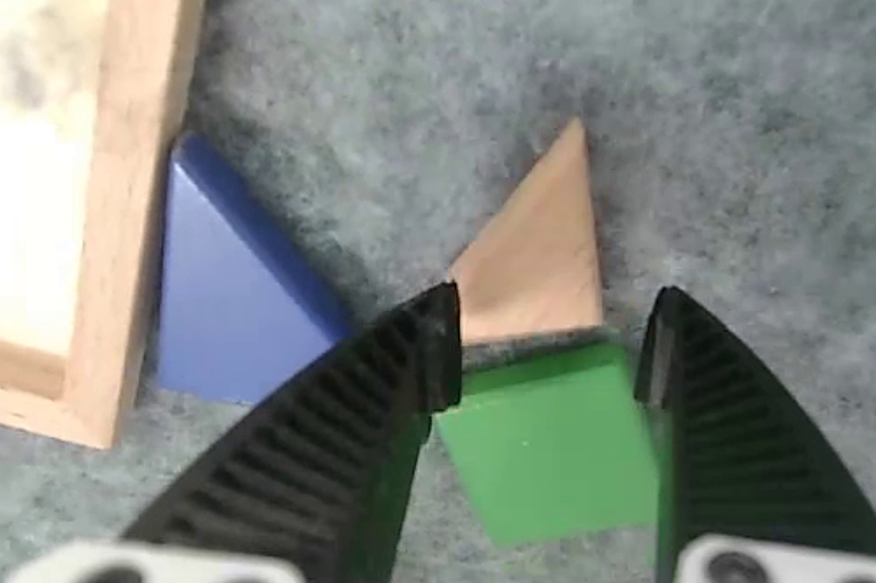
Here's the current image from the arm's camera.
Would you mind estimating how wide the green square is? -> In reality, the green square is 3.5 cm wide.
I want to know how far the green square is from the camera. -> In camera coordinates, the green square has a depth of 14.0 cm.
